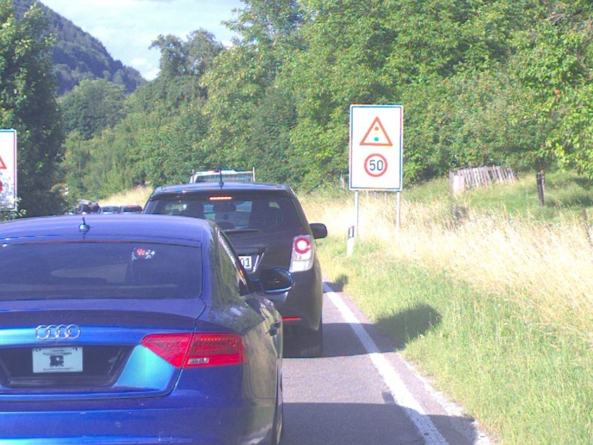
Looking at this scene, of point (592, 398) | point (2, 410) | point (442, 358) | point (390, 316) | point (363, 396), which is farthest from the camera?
point (390, 316)

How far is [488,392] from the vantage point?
14442 millimetres

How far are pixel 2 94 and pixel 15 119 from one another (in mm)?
1670

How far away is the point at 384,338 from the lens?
21121mm

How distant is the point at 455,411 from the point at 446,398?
839 millimetres

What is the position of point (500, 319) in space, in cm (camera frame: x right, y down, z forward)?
(202, 95, 2020)

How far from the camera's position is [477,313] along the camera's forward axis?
825 inches

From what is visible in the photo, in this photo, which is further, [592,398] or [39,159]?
[39,159]

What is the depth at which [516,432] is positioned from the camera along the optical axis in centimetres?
1253

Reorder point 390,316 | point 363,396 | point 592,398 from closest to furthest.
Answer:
point 592,398, point 363,396, point 390,316

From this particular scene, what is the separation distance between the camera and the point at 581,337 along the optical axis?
14822 millimetres

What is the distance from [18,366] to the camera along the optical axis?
855cm

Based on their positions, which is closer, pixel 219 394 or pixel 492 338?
pixel 219 394

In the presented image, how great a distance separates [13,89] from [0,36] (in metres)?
1.60

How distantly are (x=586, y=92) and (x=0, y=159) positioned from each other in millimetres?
27250

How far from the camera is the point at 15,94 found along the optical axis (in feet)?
187

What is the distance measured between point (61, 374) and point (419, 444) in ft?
13.8

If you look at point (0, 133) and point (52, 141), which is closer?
point (0, 133)

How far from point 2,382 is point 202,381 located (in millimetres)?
836

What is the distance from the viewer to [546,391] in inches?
526

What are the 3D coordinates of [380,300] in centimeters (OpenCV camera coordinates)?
(113, 103, 2739)

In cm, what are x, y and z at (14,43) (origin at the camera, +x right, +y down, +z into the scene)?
(-777, -490, 5654)

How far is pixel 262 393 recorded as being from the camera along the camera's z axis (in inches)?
343
